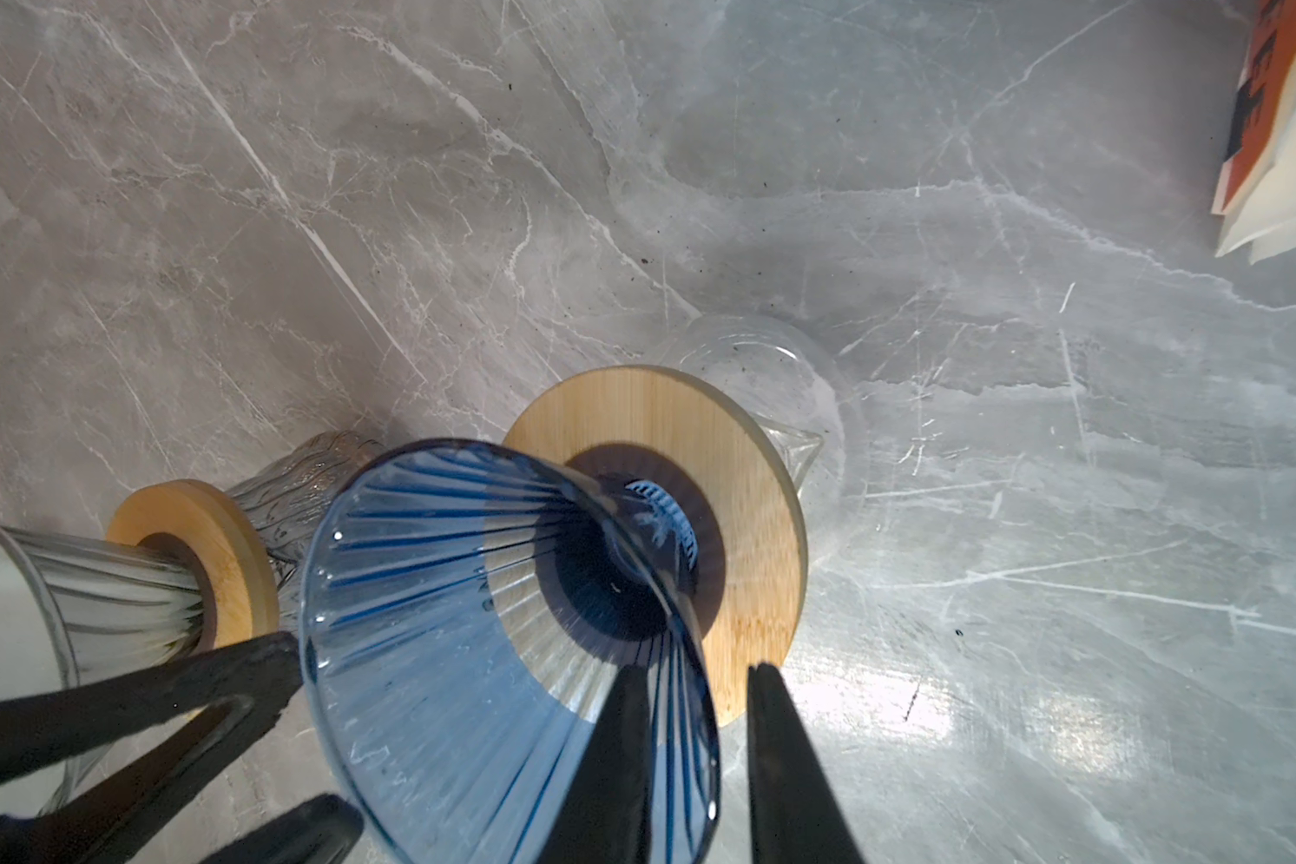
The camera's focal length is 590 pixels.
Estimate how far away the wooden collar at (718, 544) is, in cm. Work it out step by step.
Real span ~ 8.7 cm
Edges: (582, 374), (793, 639)
Apparent span = sqrt((793 - 582)**2 + (639 - 374)**2) = 339 px
Depth = focal length * real span / apparent span = 590 * 8.7 / 339 = 15.1 cm
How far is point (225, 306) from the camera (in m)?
0.397
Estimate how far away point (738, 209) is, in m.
0.274
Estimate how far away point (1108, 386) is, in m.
0.229
